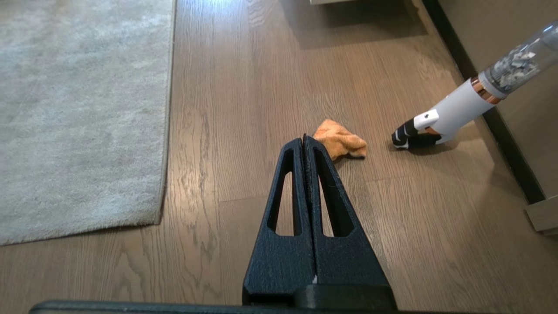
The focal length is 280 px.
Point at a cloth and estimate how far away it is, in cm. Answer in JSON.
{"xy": [339, 141], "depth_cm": 68.9}
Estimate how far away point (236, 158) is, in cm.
76.6
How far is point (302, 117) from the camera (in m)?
0.812
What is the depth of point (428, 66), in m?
0.881
